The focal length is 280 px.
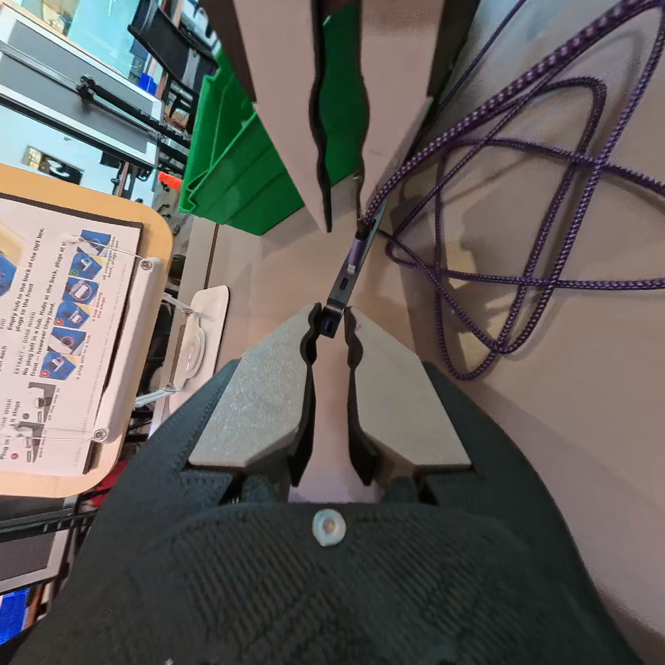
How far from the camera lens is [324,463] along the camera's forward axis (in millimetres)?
229

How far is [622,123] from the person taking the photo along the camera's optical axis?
13.0 cm

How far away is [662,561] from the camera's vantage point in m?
0.104

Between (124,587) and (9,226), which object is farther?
(9,226)

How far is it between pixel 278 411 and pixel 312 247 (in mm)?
251

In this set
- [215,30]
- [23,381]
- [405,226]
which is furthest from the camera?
[23,381]

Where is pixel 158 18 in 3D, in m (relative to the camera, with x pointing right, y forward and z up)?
(-1.318, 2.109, 2.376)

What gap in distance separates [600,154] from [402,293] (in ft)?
0.394

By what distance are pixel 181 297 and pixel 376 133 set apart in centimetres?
61.3

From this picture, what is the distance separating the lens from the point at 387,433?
71 millimetres

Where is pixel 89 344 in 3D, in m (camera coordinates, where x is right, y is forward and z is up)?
(-0.270, 0.310, -0.013)

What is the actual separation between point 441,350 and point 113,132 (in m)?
0.942

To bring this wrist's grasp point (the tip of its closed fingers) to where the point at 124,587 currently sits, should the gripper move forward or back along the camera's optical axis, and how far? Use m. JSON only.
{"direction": "back", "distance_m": 0.110}

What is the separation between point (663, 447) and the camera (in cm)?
10.9

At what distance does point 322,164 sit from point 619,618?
0.221 metres

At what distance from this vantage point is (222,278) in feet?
1.521

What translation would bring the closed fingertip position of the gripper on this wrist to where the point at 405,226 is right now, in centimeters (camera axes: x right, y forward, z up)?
(5.7, 6.3, 6.7)

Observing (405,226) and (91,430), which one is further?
(91,430)

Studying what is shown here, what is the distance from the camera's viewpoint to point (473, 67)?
0.660 ft

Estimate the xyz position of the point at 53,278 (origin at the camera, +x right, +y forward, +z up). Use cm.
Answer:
(-30.8, 30.8, 5.9)

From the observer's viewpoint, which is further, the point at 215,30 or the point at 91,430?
the point at 91,430

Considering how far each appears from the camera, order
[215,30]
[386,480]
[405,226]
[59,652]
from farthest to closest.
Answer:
[405,226]
[215,30]
[386,480]
[59,652]

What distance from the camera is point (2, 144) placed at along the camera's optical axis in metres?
4.766

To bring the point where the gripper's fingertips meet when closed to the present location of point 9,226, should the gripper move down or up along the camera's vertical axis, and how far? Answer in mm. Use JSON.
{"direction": "up", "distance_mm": 100}

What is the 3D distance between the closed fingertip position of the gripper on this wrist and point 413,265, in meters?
0.084

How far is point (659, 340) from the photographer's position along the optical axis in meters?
0.115

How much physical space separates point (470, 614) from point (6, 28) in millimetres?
1136
